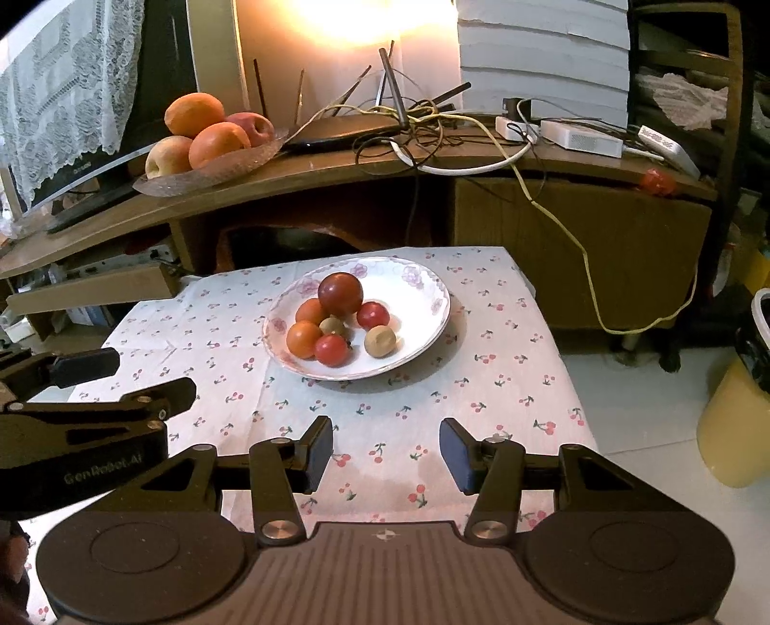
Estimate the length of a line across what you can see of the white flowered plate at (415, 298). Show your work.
Physical size: about 17.9 cm
Opposite edges: (263, 337), (449, 300)
Apparent size = sqrt((449 - 263)^2 + (337 - 300)^2) = 190 px
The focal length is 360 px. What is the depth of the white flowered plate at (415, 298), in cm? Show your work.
Distance from the camera = focal length * physical size / apparent size = 360 * 17.9 / 190 = 33.9 cm
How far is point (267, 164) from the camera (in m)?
0.463
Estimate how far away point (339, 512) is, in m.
0.221
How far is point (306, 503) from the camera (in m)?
0.229
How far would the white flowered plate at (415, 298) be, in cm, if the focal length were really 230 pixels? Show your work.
Distance from the camera = focal length * physical size / apparent size = 230 * 17.9 / 190 = 21.7 cm
